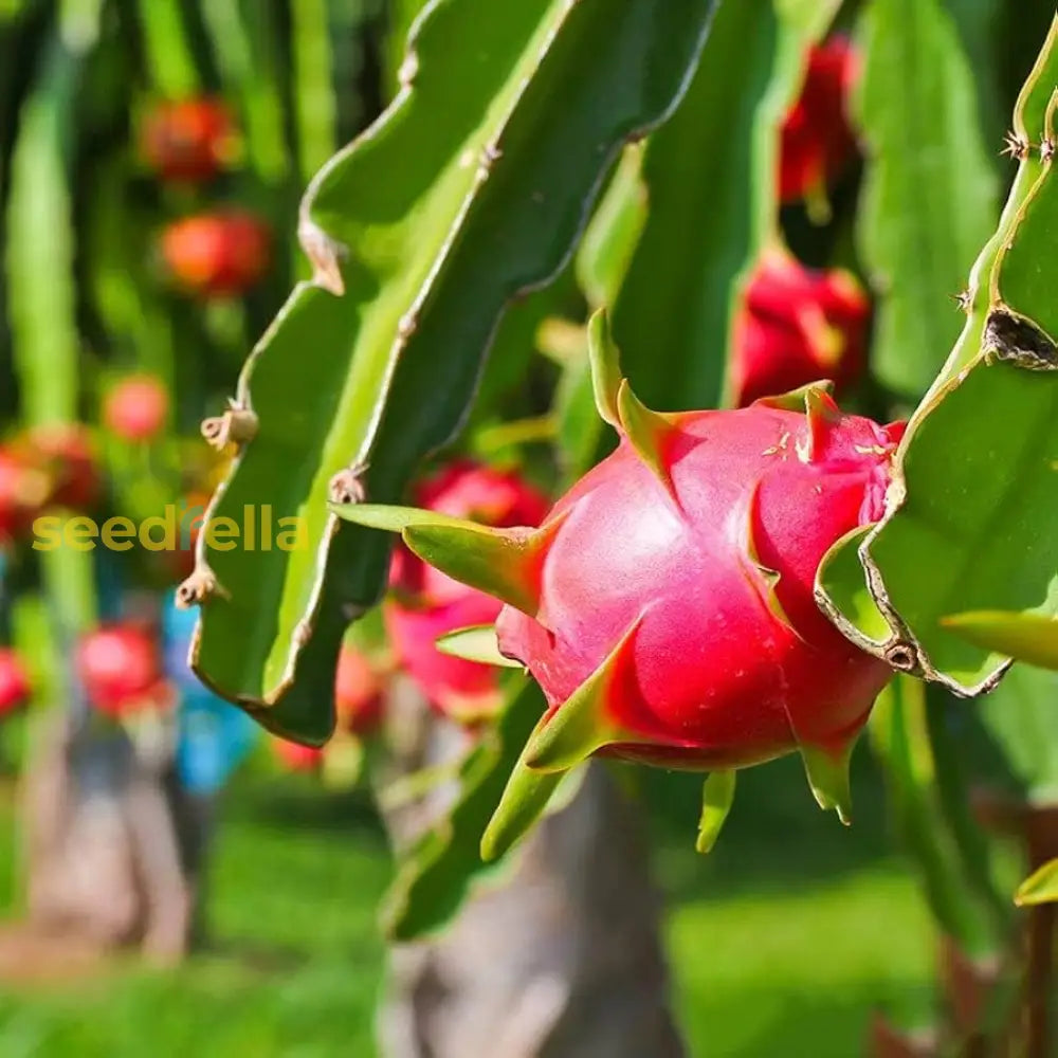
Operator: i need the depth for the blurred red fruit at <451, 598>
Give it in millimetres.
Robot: 979 mm
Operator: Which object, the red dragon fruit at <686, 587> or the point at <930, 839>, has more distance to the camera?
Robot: the point at <930, 839>
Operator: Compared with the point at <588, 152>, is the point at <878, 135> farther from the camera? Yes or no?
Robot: yes
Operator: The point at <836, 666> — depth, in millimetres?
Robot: 645 mm
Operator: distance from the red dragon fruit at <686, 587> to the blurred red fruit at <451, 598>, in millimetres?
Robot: 346 mm
